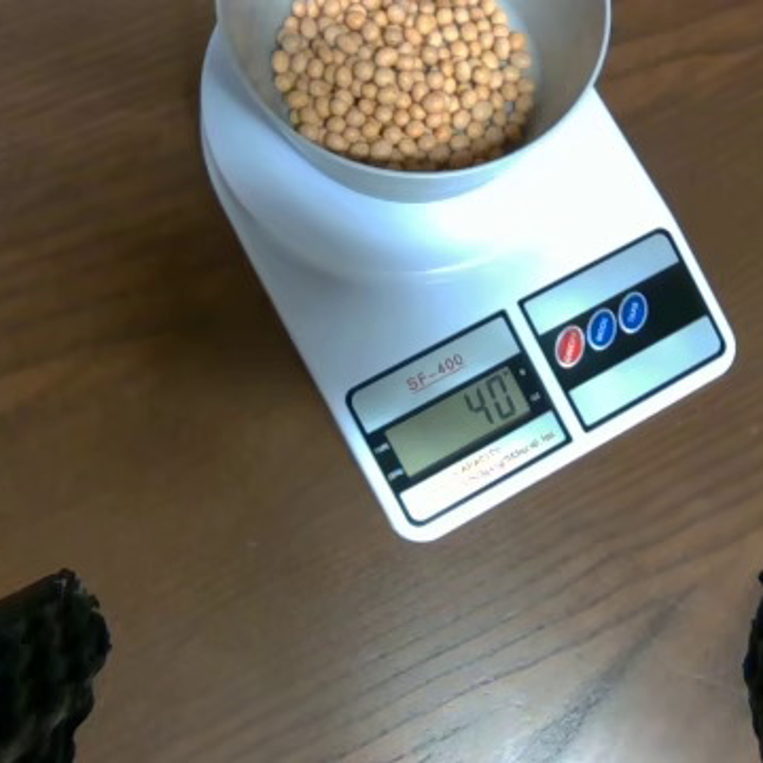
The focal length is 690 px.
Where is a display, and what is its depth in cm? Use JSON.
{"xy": [490, 405], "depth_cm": 25.4}
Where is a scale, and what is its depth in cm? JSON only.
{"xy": [503, 318], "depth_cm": 25.6}
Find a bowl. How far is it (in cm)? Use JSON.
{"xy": [579, 34], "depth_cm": 22.3}
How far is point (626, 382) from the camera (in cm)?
26.2
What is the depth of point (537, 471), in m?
0.254
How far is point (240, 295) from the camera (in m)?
0.272
